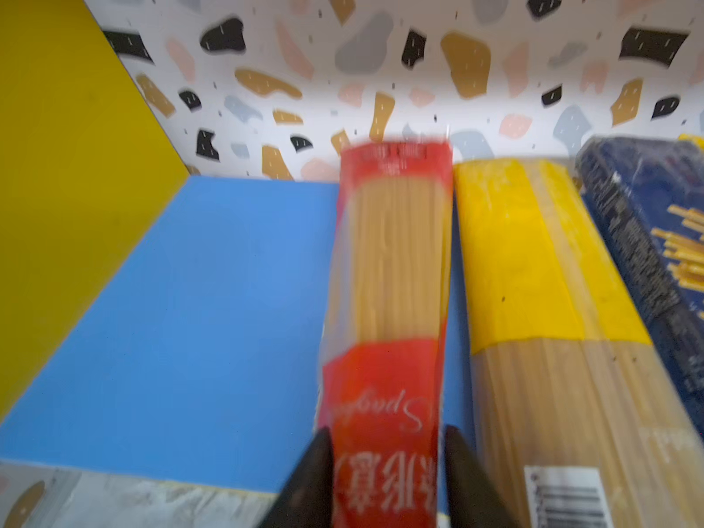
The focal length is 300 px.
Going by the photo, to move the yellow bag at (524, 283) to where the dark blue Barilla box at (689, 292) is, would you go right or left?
right

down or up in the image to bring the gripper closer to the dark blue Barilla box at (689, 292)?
up

